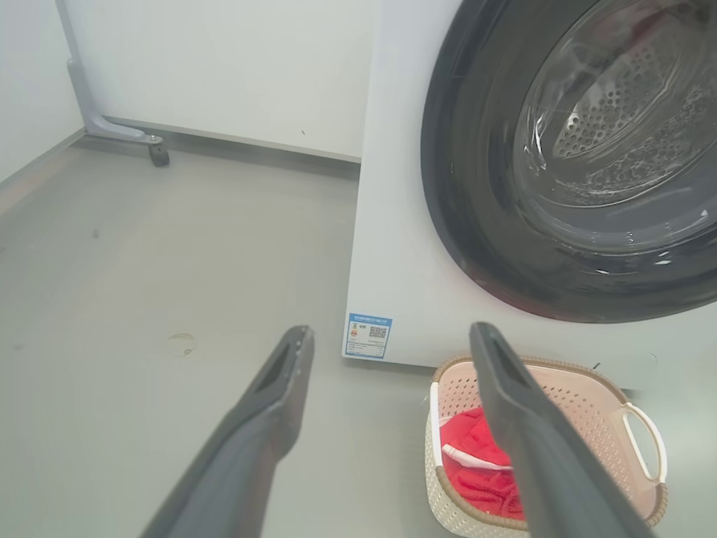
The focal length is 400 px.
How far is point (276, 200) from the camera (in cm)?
108.0
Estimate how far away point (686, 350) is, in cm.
66.5
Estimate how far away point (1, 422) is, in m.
0.557
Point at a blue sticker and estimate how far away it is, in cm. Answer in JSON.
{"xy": [367, 335], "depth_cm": 66.2}
